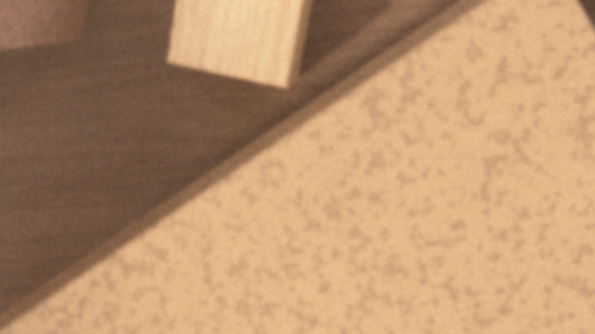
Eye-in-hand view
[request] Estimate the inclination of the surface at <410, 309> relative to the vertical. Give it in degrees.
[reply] Roughly 90 degrees.
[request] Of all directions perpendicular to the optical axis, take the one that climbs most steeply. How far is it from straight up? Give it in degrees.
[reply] Roughly 78 degrees.
